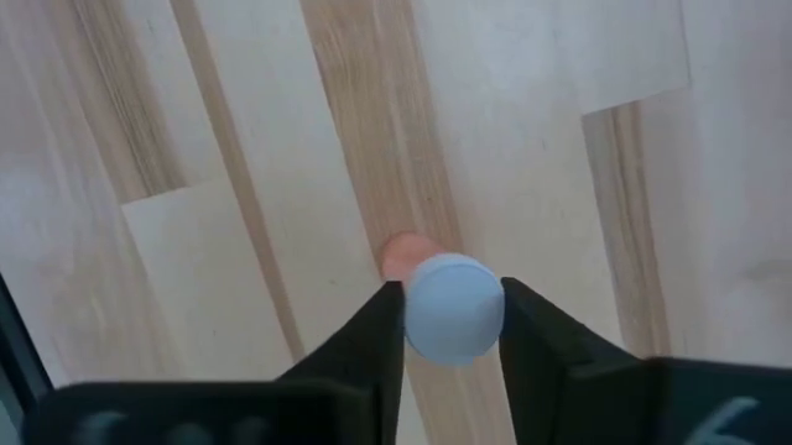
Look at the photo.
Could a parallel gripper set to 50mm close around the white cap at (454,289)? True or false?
true
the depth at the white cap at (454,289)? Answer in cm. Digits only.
9.1
